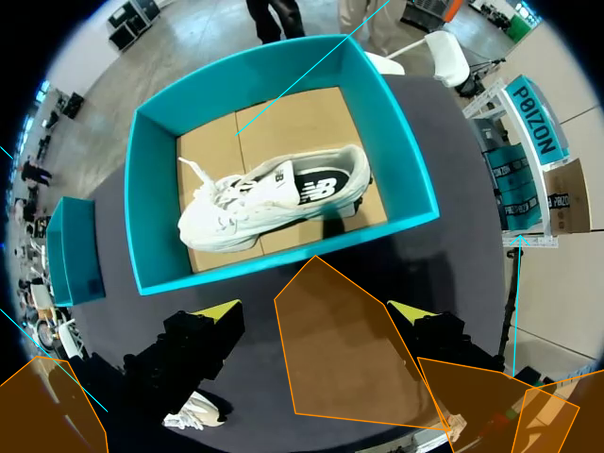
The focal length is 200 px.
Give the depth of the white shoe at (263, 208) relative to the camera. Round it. Looks like 20 centimetres.
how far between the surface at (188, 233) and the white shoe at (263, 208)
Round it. Roughly 14 centimetres in a straight line.
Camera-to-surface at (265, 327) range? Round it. Around 31 centimetres.
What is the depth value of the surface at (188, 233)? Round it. 25 centimetres from the camera.
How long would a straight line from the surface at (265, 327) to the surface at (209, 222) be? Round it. Just about 20 centimetres.
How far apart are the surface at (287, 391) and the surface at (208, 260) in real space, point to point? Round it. That's roughly 30 centimetres.
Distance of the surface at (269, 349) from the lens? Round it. Approximately 31 centimetres.
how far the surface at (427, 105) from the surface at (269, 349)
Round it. Around 60 centimetres.
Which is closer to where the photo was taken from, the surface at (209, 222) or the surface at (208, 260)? I'd say the surface at (209, 222).
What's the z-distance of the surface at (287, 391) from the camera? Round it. The depth is 31 centimetres.
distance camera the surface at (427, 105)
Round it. It's roughly 33 centimetres from the lens.
